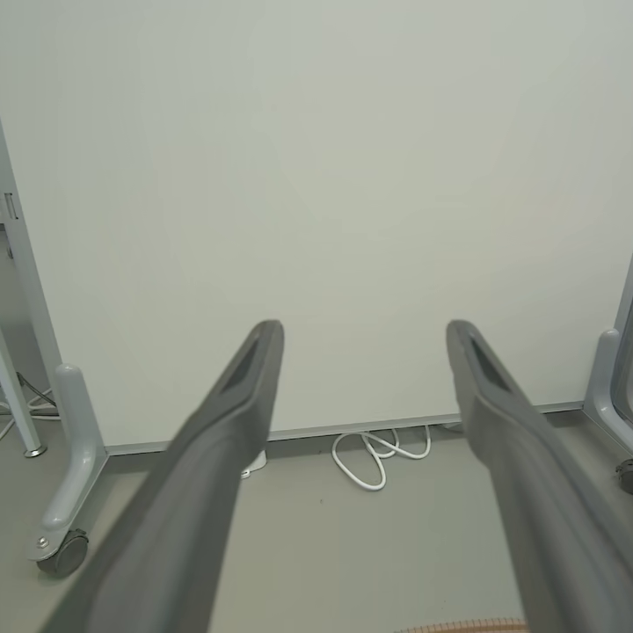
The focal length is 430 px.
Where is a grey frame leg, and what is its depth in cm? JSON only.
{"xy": [75, 405], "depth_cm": 68.6}
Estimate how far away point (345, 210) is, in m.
0.652
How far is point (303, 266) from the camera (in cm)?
67.4
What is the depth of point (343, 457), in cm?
83.5
